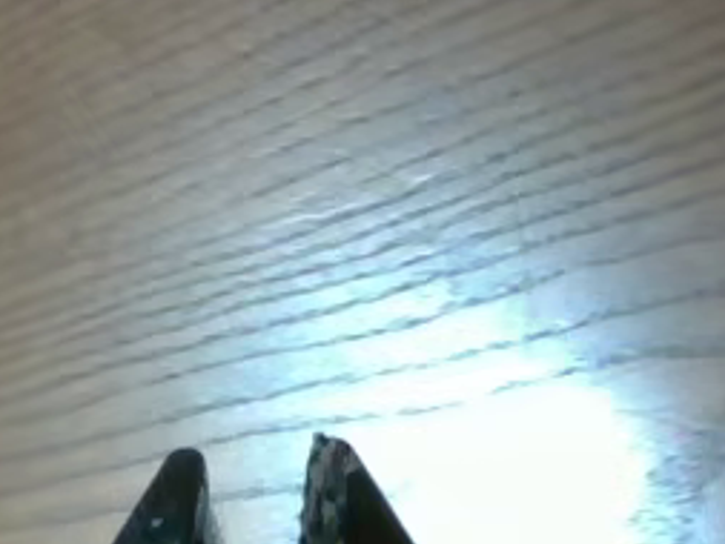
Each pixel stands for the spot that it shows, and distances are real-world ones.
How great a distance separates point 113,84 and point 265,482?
96 mm

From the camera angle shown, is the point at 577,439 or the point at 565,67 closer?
the point at 565,67

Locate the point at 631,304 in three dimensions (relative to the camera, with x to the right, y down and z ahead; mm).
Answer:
(52, 6, 191)

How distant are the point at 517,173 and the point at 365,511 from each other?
11.4 centimetres

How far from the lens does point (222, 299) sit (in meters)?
0.199

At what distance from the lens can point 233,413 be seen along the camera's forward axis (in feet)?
0.686

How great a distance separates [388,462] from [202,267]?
0.059m

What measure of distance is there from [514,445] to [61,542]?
0.112 meters

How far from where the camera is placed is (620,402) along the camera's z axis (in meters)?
0.199

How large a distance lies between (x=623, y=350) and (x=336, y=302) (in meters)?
0.058

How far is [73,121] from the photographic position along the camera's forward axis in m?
0.188

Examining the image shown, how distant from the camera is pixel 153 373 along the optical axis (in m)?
0.207

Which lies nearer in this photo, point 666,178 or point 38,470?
point 666,178

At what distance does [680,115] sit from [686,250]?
0.086 feet

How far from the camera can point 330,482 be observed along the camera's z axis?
87 mm

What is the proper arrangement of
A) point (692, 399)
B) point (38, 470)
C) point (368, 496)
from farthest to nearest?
point (38, 470) > point (692, 399) > point (368, 496)

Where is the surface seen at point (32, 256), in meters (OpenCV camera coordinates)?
(-0.074, -0.003, 0.200)

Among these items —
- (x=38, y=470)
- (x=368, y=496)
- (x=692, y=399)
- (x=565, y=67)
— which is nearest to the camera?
(x=368, y=496)

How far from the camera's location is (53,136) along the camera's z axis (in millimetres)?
190

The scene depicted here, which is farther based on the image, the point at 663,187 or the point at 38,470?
the point at 38,470

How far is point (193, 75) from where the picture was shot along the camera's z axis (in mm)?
183

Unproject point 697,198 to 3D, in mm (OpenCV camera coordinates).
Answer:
(62, -14, 183)

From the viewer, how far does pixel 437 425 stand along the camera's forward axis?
0.205 metres
